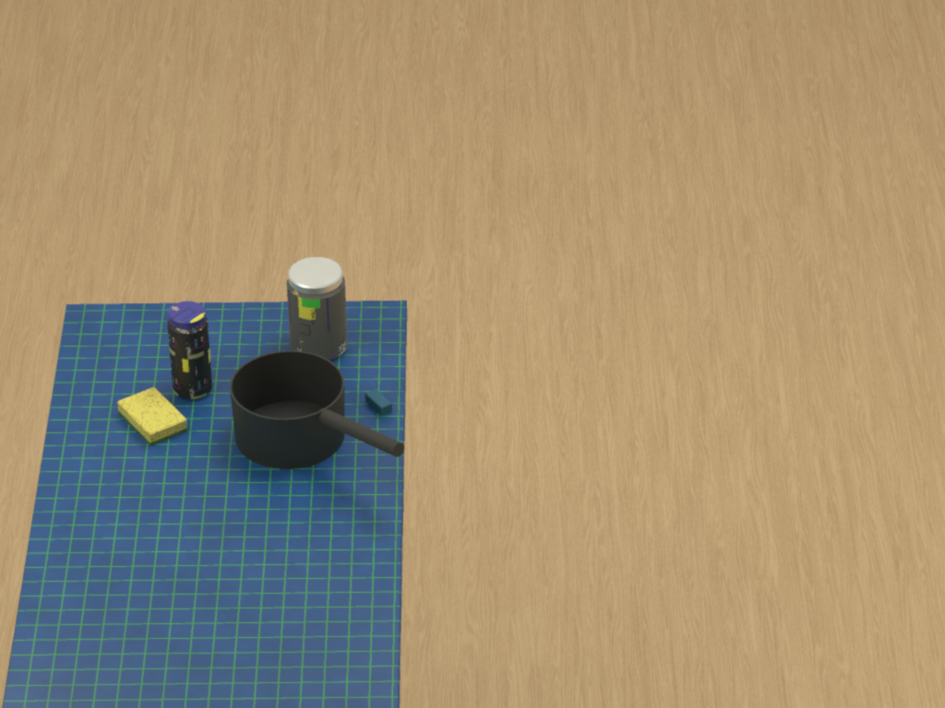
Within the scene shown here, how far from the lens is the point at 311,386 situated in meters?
5.06

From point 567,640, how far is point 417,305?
3.424 feet

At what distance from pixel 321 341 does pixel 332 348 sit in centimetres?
2.5

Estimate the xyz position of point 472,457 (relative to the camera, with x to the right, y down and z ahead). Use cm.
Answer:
(-0.1, 19.5, 627.9)

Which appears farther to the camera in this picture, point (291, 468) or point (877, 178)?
point (877, 178)

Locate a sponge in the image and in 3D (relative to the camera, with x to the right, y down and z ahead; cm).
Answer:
(152, 416), at (-48.0, 9.3, 502.2)

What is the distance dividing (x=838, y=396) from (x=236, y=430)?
1788 millimetres

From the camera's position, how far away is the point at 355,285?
6.73 meters

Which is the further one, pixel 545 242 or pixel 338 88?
pixel 338 88

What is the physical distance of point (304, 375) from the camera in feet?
16.57

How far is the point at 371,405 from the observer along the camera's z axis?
507.0 centimetres

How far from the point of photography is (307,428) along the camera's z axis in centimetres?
491.5

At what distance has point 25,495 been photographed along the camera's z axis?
6.20 m

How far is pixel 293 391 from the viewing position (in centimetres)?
507.2

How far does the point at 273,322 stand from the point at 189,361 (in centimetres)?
24.6

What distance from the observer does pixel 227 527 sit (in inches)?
190.86

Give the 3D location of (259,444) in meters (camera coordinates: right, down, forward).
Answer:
(-0.314, 0.134, 4.939)
